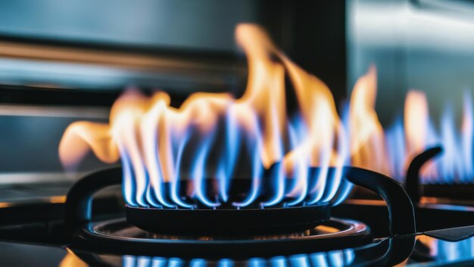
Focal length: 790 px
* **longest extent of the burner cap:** 90 mm
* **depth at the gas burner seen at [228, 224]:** 349 mm
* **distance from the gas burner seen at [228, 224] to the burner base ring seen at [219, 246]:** 21 mm
